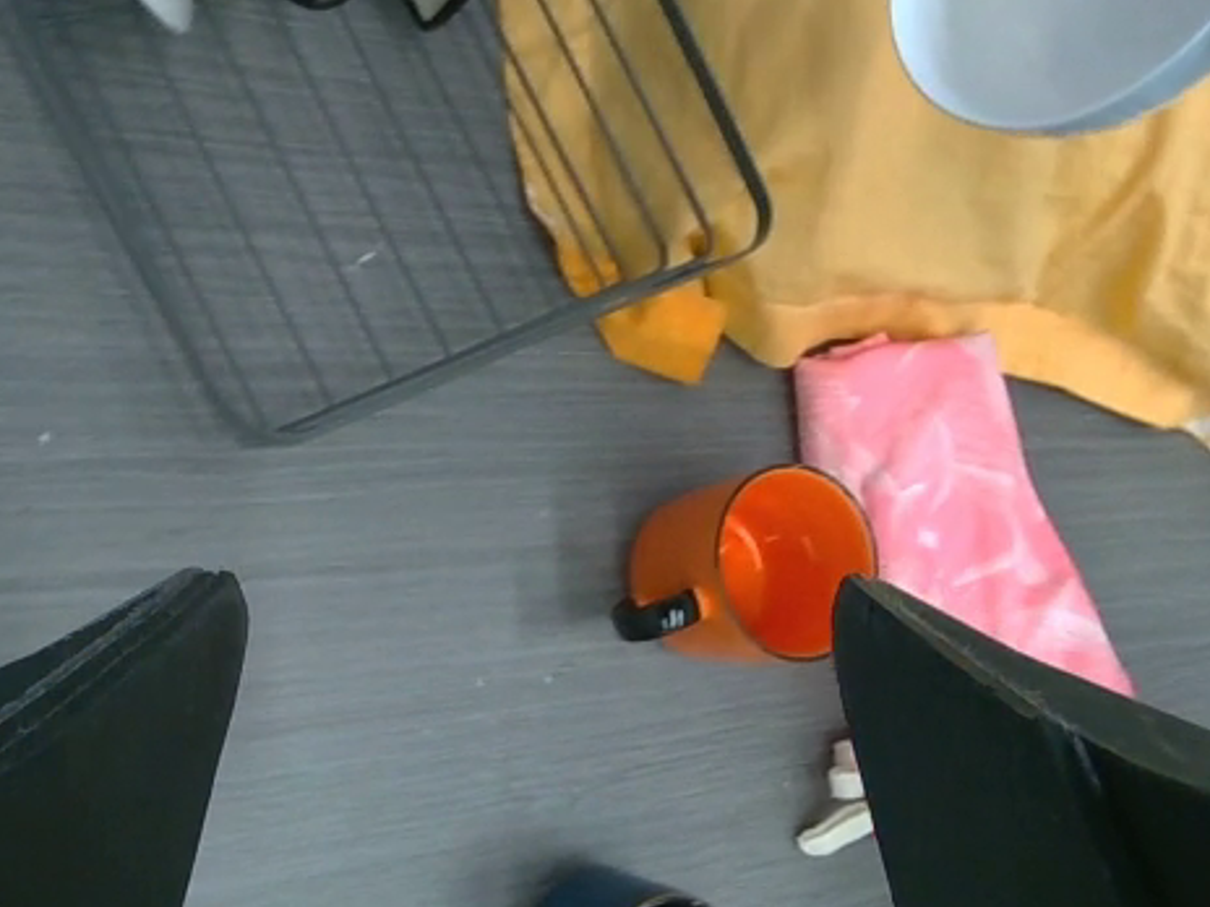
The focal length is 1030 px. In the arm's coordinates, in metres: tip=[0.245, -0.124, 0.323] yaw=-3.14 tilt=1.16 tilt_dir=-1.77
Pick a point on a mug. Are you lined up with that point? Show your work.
Mug: pixel (752, 548)
Spot straight below the gripper: (226, 674)
Error right in the image ≈ 0.251 m
Error up in the image ≈ 0.067 m
Image right, in the arm's axes = (cos(yaw), sin(yaw)) = (cos(-3.14), sin(-3.14)) = (-1.000, -0.002)
Image up, in the arm's axes = (-sin(yaw), cos(yaw)) = (0.002, -1.000)
Move = error right · image right + error up · image up = 0.251 · (-1.000, -0.002) + 0.067 · (0.002, -1.000) = (-0.251, -0.068) m
Target = tip + move = (0.245, -0.124) + (-0.251, -0.068) = (-0.006, -0.192) m
Length of the move = √((-0.251)² + (-0.068)²) = 0.260 m
Lined up (within 0.02 m)? 0.260 ≥ 0.02, so no
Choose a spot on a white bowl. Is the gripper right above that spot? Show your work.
White bowl: pixel (1060, 1)
Spot straight below the gripper: (226, 674)
Error right in the image ≈ 0.190 m
Error up in the image ≈ 0.192 m
Image right, in the arm's axes = (cos(yaw), sin(yaw)) = (cos(-3.14), sin(-3.14)) = (-1.000, -0.002)
Image up, in the arm's axes = (-sin(yaw), cos(yaw)) = (0.002, -1.000)
Move = error right · image right + error up · image up = 0.190 · (-1.000, -0.002) + 0.192 · (0.002, -1.000) = (-0.190, -0.192) m
Target = tip + move = (0.245, -0.124) + (-0.190, -0.192) = (0.055, -0.316) m
Length of the move = √((-0.190)² + (-0.192)²) = 0.270 m
Lined up (within 0.02 m)? 0.270 ≥ 0.02, so no
